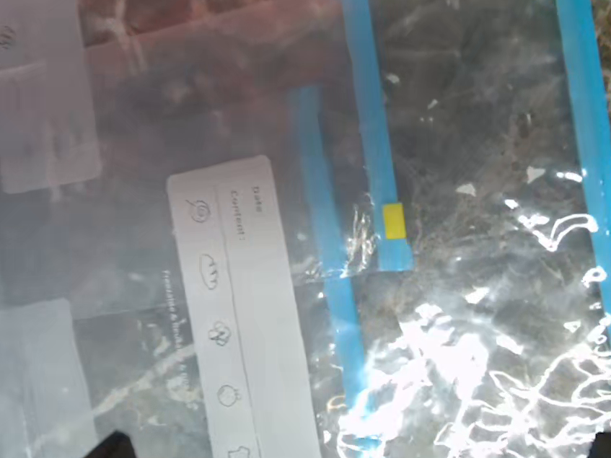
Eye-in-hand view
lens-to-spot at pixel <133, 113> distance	23 centimetres
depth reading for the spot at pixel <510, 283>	20 centimetres
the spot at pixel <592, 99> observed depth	18 centimetres
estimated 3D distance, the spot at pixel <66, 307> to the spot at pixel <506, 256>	21 centimetres
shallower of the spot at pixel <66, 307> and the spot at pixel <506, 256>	the spot at pixel <506, 256>
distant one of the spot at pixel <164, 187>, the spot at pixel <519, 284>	the spot at pixel <164, 187>
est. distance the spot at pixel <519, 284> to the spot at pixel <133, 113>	19 centimetres
